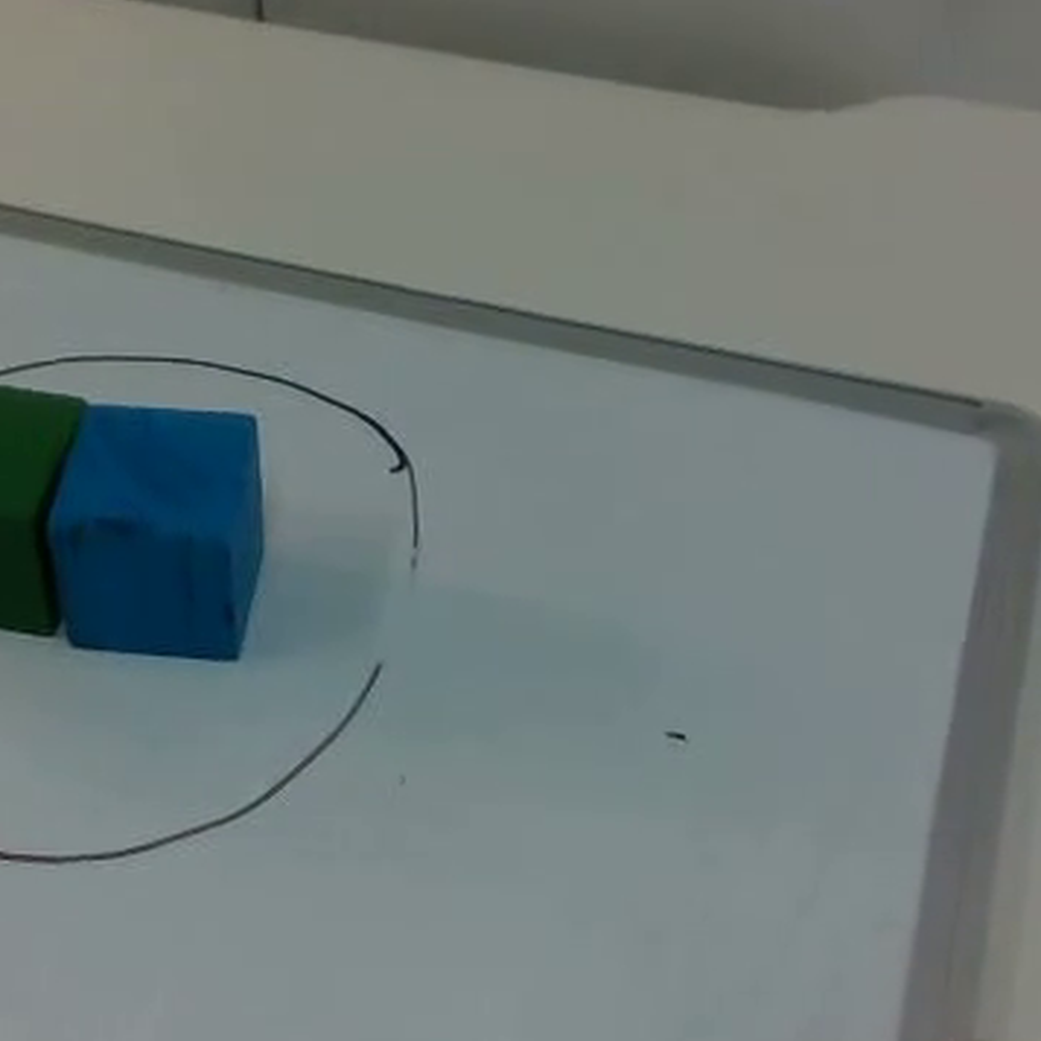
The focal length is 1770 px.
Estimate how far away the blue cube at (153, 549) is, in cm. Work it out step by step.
Real size ≈ 6.7 cm
Endpoints: (147, 651), (162, 410)
Size in pixels = √((162 - 147)² + (651 - 410)²) = 241 px
Depth = focal length × real size / size in pixels = 1770 × 6.7 / 241 = 49.2 cm
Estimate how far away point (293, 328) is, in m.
0.600
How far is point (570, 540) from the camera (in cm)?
52.9
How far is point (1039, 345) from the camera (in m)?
0.598
